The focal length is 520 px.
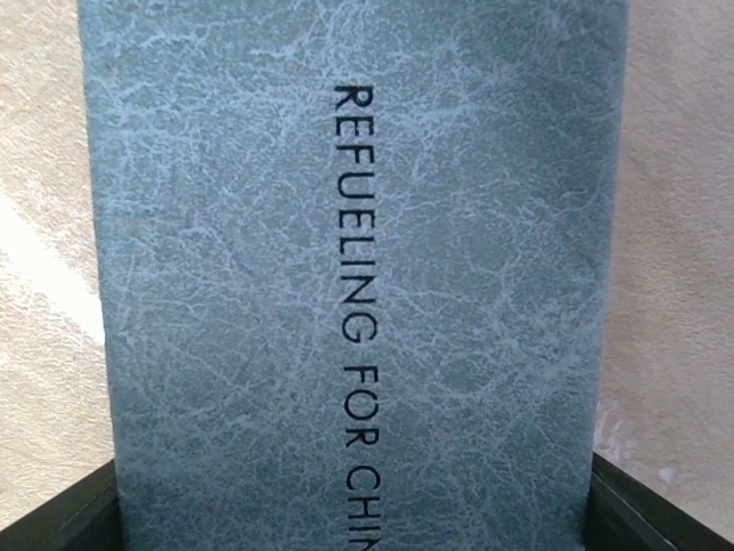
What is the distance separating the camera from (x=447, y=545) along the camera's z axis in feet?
0.245

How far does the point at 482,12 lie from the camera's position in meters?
0.065

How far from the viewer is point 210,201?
0.219 feet

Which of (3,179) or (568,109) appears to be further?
(3,179)

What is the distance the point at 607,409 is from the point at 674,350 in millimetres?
18

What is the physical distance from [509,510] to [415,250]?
0.131 ft

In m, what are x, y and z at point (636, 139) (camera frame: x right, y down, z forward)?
(0.050, -0.025, 0.098)

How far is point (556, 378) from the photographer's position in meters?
0.072

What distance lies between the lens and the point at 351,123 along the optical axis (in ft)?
0.217

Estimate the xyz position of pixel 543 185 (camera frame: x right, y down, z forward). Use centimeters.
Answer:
(2.3, -1.2, 6.8)

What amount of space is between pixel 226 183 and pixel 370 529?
0.171 feet

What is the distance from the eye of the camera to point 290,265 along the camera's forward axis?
68 mm

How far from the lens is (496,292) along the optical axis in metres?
0.070

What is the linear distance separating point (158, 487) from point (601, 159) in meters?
0.075

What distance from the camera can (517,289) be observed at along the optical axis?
7.0 centimetres

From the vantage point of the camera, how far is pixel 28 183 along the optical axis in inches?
3.65

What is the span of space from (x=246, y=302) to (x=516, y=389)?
0.127 feet

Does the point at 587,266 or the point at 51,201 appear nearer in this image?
the point at 587,266

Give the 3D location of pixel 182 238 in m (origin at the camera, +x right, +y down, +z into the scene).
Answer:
(-0.024, -0.005, 0.067)

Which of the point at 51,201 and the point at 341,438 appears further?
the point at 51,201

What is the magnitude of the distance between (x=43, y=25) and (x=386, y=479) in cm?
9.5
